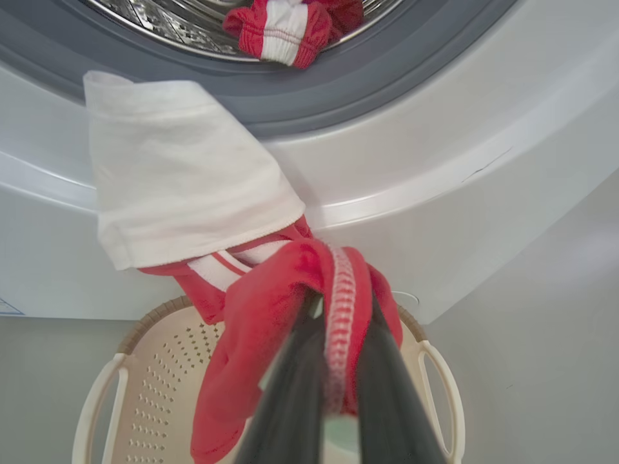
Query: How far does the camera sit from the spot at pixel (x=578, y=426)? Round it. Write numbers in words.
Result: Forty-two centimetres.
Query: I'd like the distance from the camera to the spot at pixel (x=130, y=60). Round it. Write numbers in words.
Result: Twenty-one centimetres.
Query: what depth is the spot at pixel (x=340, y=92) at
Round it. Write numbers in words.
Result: Nineteen centimetres.
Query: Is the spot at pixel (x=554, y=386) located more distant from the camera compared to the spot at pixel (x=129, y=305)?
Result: Yes.
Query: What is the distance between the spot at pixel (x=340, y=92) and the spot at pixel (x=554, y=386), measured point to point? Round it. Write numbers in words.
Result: Fifty-six centimetres.
